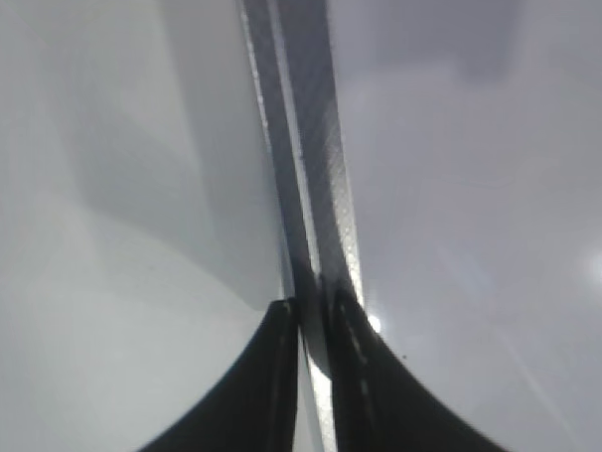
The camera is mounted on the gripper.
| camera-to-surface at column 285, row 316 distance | 11 cm |
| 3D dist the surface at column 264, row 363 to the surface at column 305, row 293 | 6 cm |
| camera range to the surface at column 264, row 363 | 9 cm |
